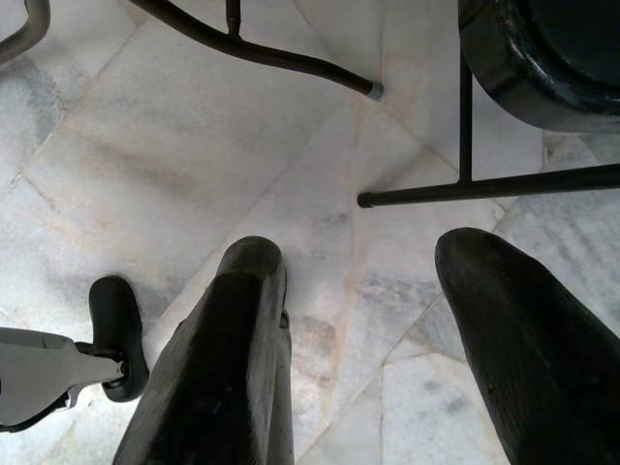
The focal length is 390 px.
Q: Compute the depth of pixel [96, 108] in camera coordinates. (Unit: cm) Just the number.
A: 61.0
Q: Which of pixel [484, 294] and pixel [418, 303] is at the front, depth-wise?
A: pixel [484, 294]
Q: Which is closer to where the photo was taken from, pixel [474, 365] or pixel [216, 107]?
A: pixel [474, 365]
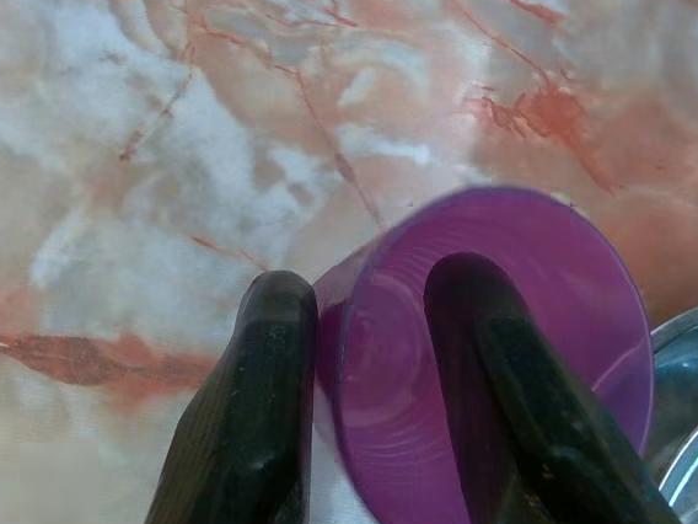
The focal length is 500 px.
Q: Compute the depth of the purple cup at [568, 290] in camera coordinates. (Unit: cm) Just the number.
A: 11.6
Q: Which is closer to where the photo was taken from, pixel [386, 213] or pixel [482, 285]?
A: pixel [482, 285]
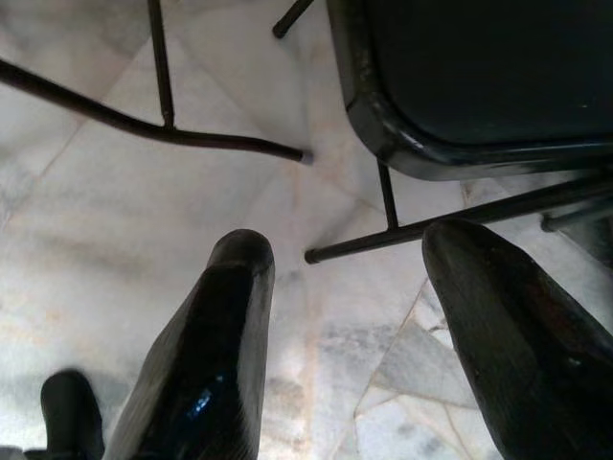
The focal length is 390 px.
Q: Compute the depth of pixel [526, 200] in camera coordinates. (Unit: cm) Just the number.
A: 40.6
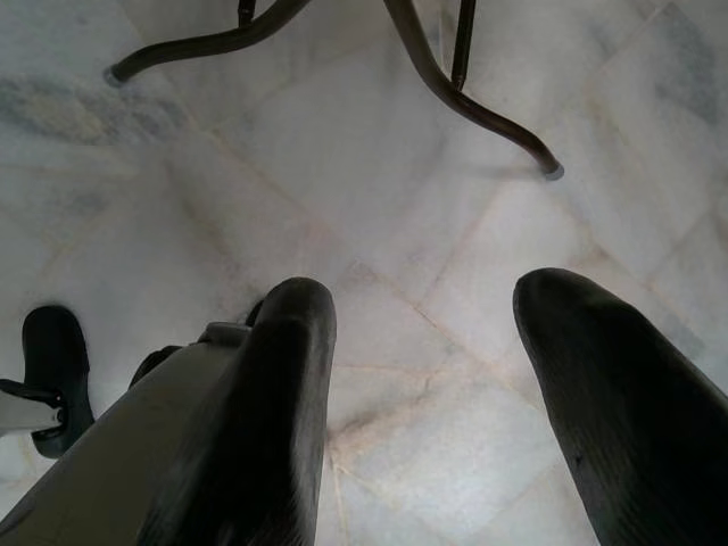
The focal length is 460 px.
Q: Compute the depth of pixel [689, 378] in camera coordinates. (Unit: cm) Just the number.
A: 6.5
